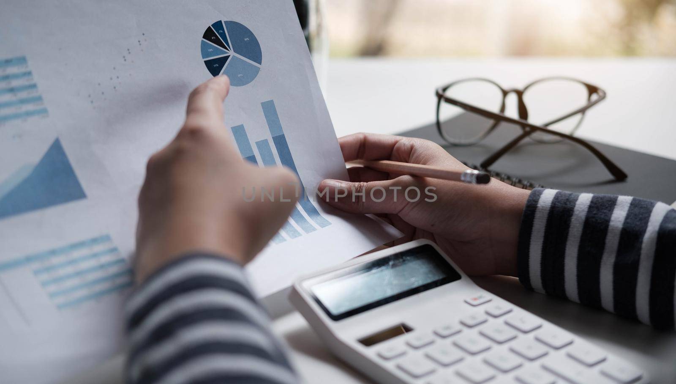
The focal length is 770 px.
> Could you check which is nearer to the camera, the eyeglass frame at <524, 122> or the calculator display screen at <380, 282>?
The calculator display screen.
> I'd like the real length of the calculator display screen at <380, 282>, please.
Around 3.2 inches.
> Could you tell me the width of the pencil at <425, 171>?
Around 0.3 inches.
> Tell me how long the eyeglass frame at <524, 122> is, end to end.
Around 7.3 inches.
